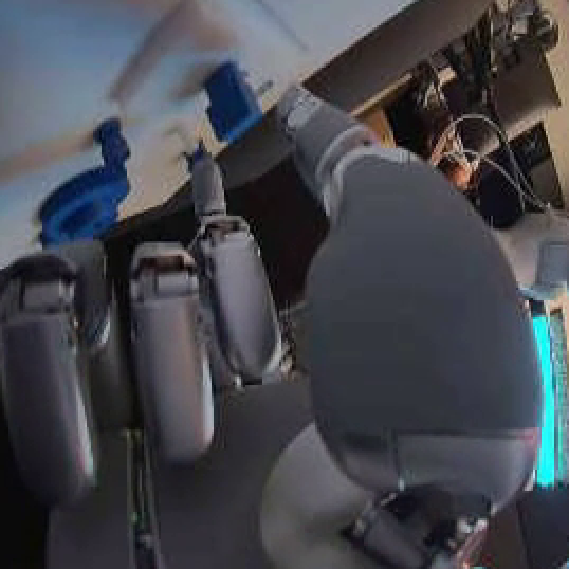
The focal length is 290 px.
Operator: From the camera's point of view, is the spot at pixel [111, 66] or the blue block seen at [229, 98] farther away?
Robot: The blue block seen at [229, 98].
Operator: From the camera's point of view, is the spot at pixel [362, 20] or the spot at pixel [267, 53] farther away?
Robot: The spot at pixel [362, 20].
Operator: From the camera's point of view, is the spot at pixel [113, 9] or the spot at pixel [72, 221] farther away?
Robot: The spot at pixel [72, 221].
Operator: From the camera's point of view, is the spot at pixel [460, 68] or the spot at pixel [223, 119] farther away?
Robot: The spot at pixel [460, 68].
